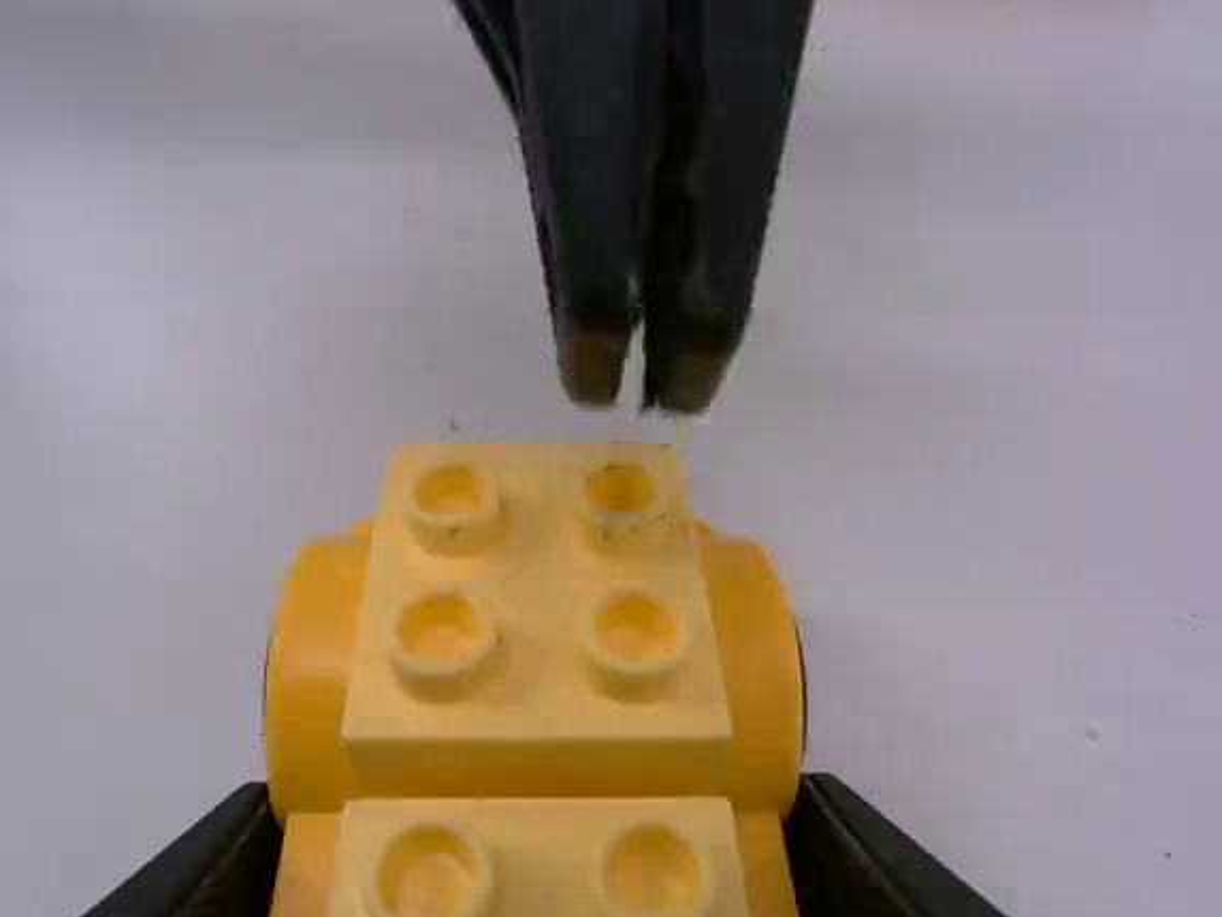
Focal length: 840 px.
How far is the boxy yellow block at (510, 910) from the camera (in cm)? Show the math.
Actual size ≈ 3.1 cm
Edges: (329, 910), (747, 910)
Size in pixels = 747 − 329 = 418 px
Depth = focal length × actual size / size in pixels = 840 × 3.1 / 418 = 6.2 cm
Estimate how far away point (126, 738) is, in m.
0.11
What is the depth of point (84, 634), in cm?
12.5
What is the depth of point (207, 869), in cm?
7.1
